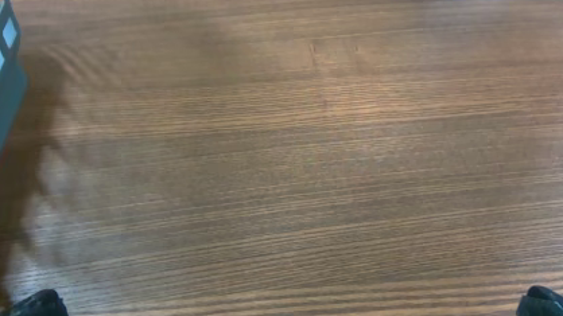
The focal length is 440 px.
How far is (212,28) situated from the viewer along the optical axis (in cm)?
38.6

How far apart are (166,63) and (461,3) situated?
28.5 centimetres

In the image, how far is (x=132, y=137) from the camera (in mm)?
306

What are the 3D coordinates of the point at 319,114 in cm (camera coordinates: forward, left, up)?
(32.1, -2.8, 3.2)

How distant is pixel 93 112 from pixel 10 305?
14.2 cm

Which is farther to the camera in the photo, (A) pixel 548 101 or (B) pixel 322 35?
(B) pixel 322 35

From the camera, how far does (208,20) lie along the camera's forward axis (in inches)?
15.48

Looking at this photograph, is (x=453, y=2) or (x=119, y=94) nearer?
(x=119, y=94)

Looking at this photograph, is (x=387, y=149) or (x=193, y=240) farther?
(x=387, y=149)

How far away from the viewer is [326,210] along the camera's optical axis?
269mm

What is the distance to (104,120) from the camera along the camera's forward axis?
0.315m

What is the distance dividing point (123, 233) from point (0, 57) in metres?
0.139

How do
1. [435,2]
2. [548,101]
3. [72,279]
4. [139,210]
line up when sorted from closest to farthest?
[72,279]
[139,210]
[548,101]
[435,2]

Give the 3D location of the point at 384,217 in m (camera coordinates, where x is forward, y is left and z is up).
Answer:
(0.267, -0.063, -0.036)

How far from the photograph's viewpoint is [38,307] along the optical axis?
8.4 centimetres

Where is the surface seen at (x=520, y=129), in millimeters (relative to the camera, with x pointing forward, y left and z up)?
(313, -175, 21)

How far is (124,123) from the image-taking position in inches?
12.36

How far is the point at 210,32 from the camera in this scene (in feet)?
1.252

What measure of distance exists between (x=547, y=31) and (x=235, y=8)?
28.8 centimetres

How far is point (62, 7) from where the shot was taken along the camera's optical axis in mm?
404

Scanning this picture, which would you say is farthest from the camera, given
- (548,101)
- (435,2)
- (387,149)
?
(435,2)

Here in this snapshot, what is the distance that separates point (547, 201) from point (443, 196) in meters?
0.067

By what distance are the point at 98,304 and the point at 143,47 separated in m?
0.218
